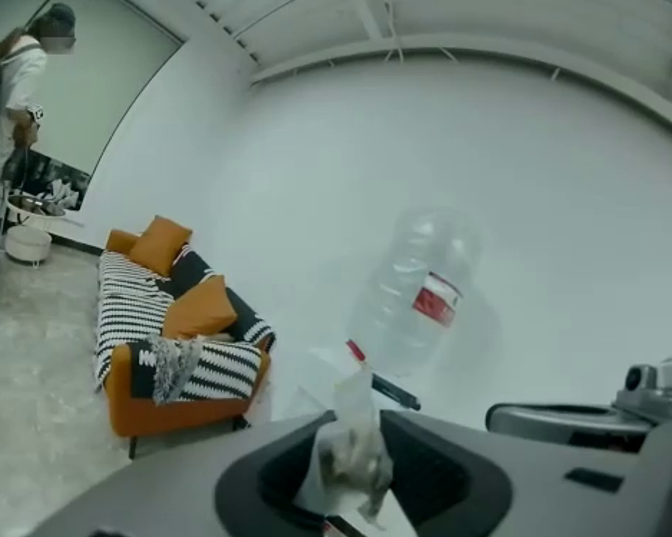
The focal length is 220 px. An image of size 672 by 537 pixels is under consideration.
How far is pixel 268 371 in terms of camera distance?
0.987m

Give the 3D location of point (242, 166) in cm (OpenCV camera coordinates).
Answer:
(-78.2, -86.4, 174.1)

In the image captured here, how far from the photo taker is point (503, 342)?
1.815 feet

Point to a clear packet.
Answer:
[350, 454]

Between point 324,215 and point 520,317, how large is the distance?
3.161 ft

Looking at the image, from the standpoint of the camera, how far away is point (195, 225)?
1852 millimetres

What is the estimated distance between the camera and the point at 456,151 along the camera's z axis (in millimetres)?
860

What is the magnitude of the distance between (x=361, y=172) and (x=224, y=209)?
3.801 feet

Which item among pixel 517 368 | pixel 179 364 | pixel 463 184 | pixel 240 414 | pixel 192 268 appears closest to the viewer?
pixel 517 368

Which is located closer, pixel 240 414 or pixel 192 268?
pixel 240 414

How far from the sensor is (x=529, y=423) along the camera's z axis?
75mm

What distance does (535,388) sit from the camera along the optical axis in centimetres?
45.1

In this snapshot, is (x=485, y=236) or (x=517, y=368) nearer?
(x=517, y=368)

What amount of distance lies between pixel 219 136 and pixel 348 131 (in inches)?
74.00

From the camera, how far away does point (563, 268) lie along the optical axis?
0.516 metres

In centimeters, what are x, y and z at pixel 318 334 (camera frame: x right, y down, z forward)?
(-7.9, 28.5, 91.3)

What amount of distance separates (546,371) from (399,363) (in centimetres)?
51.8

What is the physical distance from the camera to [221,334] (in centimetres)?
97.8
